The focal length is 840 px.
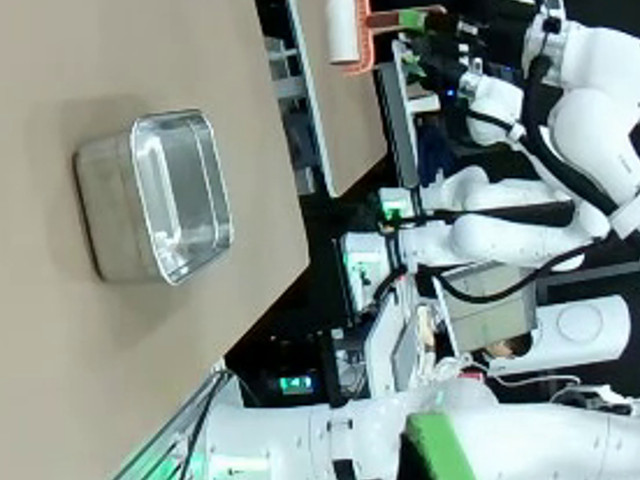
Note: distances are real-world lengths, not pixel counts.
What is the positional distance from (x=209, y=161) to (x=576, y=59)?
1.703 ft

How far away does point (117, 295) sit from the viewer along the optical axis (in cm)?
63.3

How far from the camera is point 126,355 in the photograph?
629 mm

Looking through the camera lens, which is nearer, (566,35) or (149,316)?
(149,316)

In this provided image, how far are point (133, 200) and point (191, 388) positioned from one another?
0.765ft

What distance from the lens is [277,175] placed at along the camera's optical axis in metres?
1.154

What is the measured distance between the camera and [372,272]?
7.395 ft

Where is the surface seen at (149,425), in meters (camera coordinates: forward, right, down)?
(0.652, -0.132, 0.149)

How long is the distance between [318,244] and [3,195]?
165.8 centimetres

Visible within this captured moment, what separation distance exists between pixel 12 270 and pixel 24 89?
0.131 m

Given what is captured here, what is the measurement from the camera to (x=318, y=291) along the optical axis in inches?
85.61

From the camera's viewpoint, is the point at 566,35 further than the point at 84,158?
Yes

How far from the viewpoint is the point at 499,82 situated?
42.39 inches

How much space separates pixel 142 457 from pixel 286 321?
1310 mm

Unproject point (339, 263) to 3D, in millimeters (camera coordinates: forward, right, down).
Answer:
(2115, 51, 58)

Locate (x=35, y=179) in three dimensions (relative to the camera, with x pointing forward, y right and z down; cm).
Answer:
(54.2, -19.0, -4.0)

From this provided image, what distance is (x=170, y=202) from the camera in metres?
0.704

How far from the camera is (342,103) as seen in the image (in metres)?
2.400

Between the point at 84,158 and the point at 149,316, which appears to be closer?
the point at 84,158

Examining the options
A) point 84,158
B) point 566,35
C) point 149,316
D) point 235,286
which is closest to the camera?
point 84,158

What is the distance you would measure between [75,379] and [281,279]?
0.546 m

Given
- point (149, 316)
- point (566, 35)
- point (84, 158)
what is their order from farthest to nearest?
point (566, 35)
point (149, 316)
point (84, 158)

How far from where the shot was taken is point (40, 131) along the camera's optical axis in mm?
555
